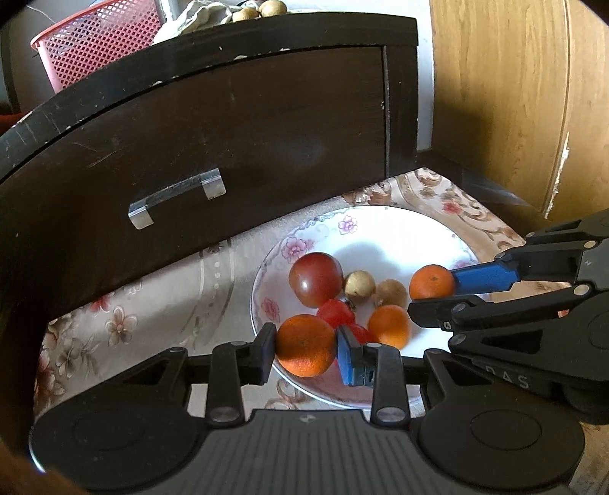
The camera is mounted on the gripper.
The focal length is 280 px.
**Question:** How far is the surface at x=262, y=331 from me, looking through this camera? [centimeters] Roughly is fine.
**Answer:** 13 centimeters

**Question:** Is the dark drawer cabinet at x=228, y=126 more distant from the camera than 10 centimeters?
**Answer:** yes

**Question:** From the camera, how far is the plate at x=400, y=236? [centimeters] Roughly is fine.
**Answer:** 25 centimeters

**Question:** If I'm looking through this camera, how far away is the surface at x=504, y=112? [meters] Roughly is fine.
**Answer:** 0.49 meters

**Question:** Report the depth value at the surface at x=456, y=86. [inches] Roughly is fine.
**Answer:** 23 inches

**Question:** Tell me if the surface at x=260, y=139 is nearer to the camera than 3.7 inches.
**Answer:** no

